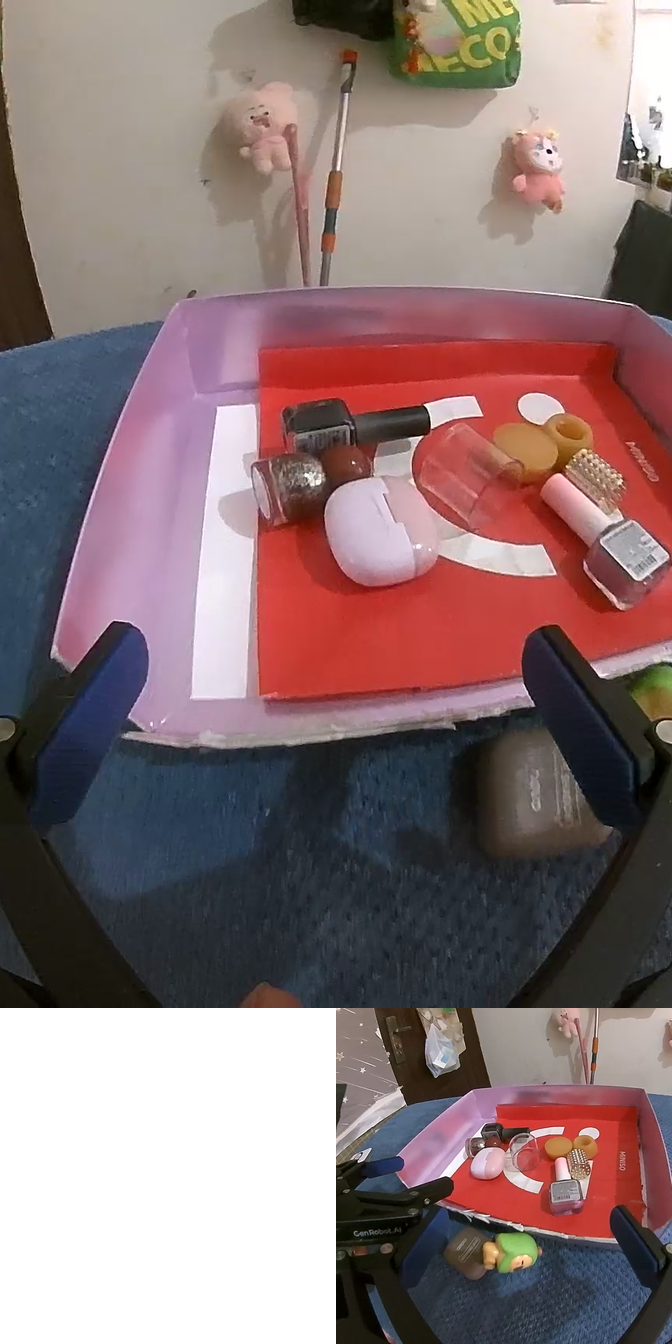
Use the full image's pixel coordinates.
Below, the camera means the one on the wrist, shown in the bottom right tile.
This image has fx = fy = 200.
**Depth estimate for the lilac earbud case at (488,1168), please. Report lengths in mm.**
Depth: 251 millimetres.

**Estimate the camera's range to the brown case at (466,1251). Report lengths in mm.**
It's about 167 millimetres away.

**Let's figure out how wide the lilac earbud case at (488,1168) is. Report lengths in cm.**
I'd put it at 4.7 centimetres.

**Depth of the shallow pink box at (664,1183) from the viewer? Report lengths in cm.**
Around 13.7 centimetres.

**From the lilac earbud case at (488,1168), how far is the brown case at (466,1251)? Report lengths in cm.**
About 11.3 centimetres, straight-line.

